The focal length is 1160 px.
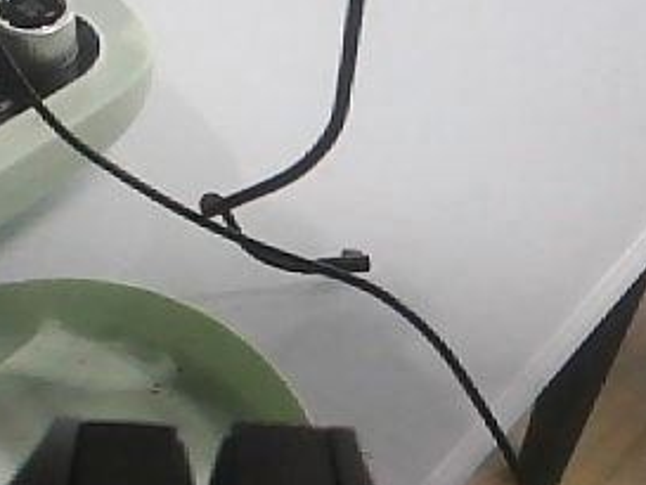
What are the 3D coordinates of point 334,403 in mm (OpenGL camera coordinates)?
(4, -60, -435)

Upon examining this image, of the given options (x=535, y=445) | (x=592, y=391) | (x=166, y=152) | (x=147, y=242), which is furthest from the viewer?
(x=535, y=445)

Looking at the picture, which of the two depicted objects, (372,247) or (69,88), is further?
(372,247)

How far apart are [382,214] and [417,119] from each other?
0.206 ft

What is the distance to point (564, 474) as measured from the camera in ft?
4.454

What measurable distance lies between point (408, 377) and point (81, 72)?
17.3cm

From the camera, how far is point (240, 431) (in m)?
0.108

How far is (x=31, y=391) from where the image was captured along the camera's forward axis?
412 millimetres

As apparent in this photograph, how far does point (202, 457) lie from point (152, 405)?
0.027 metres

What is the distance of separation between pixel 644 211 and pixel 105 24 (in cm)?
24.5

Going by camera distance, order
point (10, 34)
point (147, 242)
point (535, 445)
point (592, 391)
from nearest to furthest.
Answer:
point (10, 34) < point (147, 242) < point (592, 391) < point (535, 445)

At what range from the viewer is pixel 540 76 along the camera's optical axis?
0.571 meters

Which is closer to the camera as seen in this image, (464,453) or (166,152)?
(464,453)

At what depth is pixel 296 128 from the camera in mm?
528

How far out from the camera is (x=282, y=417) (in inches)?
16.10

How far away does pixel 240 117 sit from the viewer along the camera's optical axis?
52.8cm

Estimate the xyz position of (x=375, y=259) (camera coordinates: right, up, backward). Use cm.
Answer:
(2.1, -0.7, -48.4)

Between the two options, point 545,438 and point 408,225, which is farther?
point 545,438

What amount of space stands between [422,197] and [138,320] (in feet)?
0.479

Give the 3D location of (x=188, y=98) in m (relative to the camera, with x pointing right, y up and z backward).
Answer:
(-0.062, 0.067, -0.532)

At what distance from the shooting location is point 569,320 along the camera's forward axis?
477mm

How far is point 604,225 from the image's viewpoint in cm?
51.3

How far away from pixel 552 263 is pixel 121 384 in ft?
0.621
